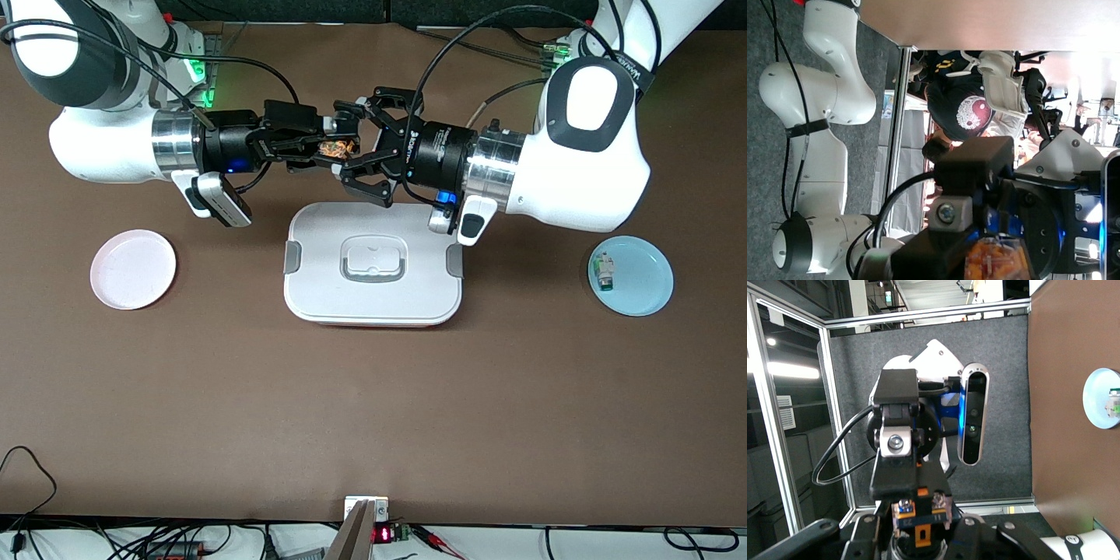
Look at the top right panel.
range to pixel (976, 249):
0.137 metres
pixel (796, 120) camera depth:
0.647 metres
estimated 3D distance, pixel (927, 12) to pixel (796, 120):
0.661 metres
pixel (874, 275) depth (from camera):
0.127 metres
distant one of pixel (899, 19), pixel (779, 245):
pixel (899, 19)
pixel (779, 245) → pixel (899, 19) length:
0.903 metres
